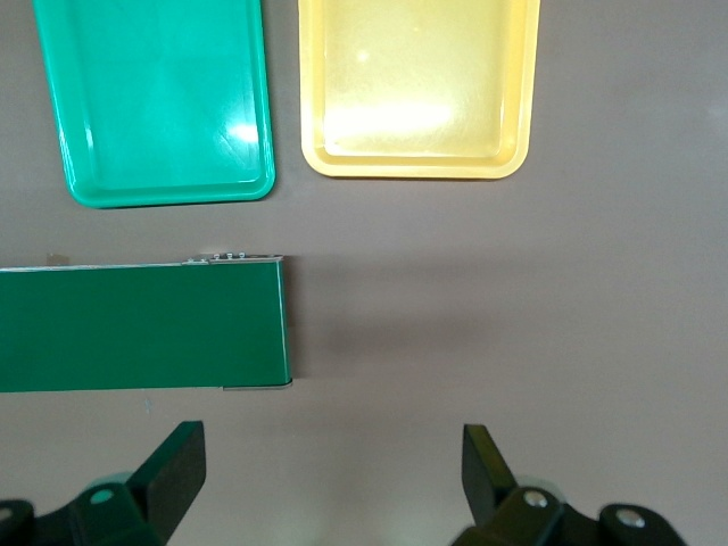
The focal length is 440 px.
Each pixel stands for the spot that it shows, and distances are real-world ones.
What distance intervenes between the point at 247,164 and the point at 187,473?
46.0cm

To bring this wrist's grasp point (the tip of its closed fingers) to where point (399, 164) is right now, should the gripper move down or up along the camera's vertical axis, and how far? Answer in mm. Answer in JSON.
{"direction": "up", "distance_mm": 193}

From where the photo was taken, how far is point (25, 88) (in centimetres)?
52.4

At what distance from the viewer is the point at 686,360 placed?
588 mm

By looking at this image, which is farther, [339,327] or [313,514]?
[313,514]

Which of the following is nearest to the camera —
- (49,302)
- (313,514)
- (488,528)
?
(488,528)

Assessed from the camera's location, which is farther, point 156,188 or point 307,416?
point 307,416

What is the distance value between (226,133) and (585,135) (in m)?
0.436

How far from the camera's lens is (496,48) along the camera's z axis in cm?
51.3

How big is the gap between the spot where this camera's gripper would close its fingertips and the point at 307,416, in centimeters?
46.9

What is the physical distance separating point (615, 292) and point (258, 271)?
0.454m

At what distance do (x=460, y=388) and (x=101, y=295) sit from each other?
0.461 m

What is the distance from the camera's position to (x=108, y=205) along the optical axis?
53.1 centimetres

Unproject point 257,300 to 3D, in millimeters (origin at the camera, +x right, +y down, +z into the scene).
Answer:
(-126, 30, 509)

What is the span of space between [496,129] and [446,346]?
282 mm

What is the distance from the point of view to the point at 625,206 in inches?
21.56

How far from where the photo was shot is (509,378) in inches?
23.39

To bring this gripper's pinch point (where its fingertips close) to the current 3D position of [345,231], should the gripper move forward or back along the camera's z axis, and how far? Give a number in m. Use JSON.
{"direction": "forward", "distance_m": 0.393}

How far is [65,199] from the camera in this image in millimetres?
551

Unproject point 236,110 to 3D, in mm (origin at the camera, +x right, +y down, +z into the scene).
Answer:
(-158, -198, 528)

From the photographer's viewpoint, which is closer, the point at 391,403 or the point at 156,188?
the point at 156,188

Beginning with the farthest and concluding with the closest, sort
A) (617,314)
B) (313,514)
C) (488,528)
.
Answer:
(313,514) > (617,314) > (488,528)

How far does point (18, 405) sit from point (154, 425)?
18.9 centimetres

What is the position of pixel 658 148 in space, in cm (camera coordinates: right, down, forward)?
(35.6, -15.5, 53.4)

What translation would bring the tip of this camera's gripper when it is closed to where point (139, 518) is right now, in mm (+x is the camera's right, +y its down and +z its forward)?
(-42, -3, -62)

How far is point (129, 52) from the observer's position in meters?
0.516

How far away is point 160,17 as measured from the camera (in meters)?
0.508
